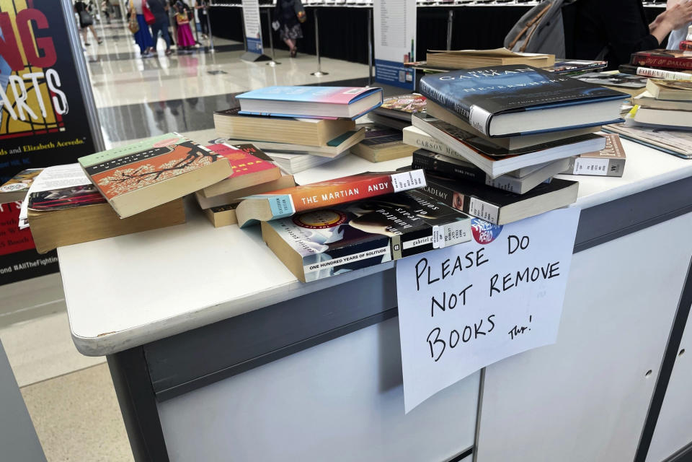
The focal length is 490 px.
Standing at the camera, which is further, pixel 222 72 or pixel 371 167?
pixel 222 72

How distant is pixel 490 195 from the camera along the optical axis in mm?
704

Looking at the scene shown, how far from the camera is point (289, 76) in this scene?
623 cm

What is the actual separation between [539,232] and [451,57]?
1.70 feet

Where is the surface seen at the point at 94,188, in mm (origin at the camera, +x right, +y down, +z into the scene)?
(-371, -62, 722)

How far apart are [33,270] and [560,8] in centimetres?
233

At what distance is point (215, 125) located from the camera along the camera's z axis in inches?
41.0

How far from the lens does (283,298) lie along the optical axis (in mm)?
576

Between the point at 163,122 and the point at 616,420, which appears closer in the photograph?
the point at 616,420

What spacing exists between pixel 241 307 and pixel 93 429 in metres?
1.19

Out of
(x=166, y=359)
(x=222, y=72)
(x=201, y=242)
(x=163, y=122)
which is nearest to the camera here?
(x=166, y=359)

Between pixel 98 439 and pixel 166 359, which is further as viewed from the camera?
pixel 98 439

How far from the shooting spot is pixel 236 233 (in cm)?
70

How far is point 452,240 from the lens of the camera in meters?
0.61

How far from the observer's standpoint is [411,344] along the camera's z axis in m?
0.70

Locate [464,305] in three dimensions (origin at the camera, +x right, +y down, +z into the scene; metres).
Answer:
(0.18, 0.11, 0.74)

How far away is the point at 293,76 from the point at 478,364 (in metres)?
5.94

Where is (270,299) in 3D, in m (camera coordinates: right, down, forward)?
(-0.09, 0.08, 0.57)

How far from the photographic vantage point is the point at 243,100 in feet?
3.17

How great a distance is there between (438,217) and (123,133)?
12.6 feet

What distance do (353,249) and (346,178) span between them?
143 mm

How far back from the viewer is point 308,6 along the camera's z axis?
8.44 meters

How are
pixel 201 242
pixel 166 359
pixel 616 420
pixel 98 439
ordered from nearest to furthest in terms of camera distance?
pixel 166 359 → pixel 201 242 → pixel 616 420 → pixel 98 439
